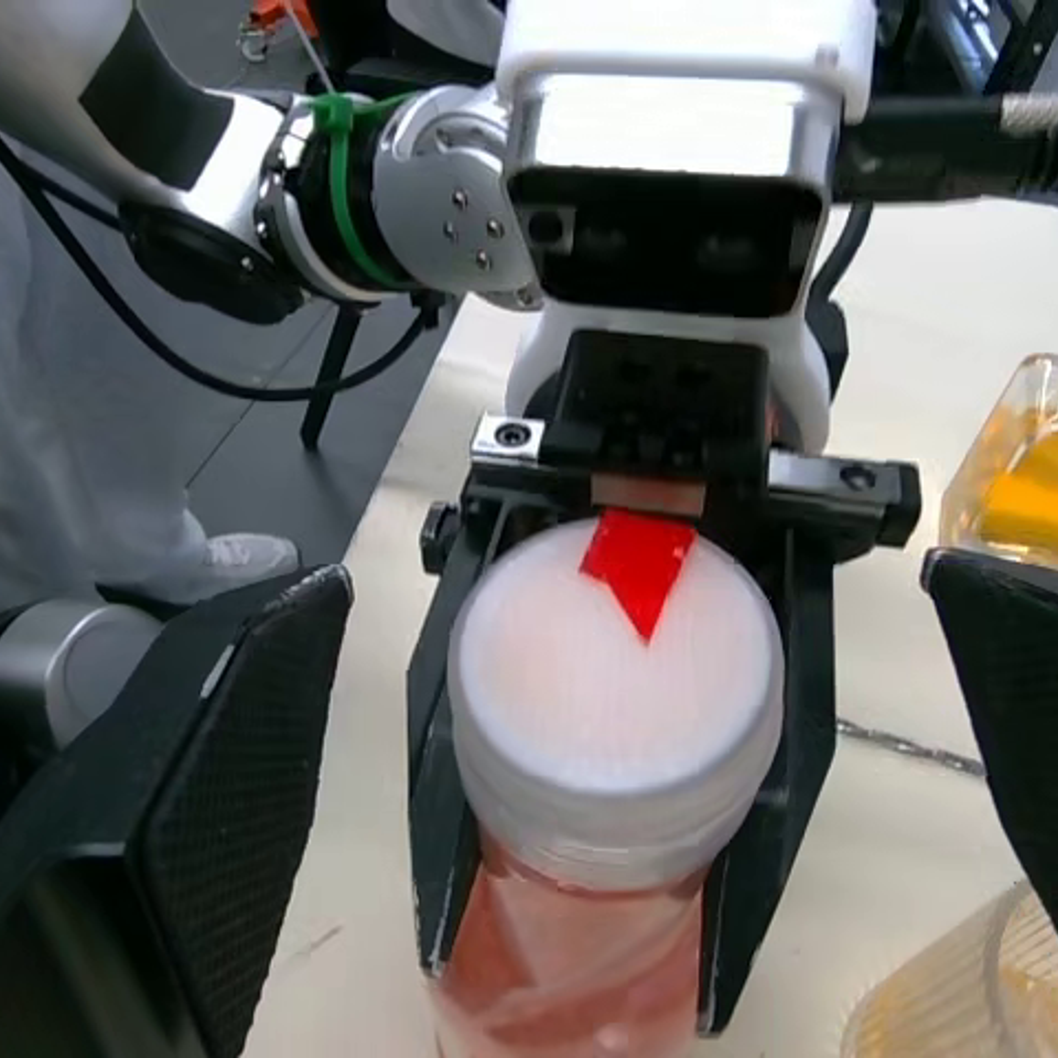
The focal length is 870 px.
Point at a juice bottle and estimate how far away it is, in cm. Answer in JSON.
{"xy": [613, 750], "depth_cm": 9.3}
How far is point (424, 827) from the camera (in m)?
0.117
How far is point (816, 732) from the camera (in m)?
0.124
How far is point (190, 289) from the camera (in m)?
0.307
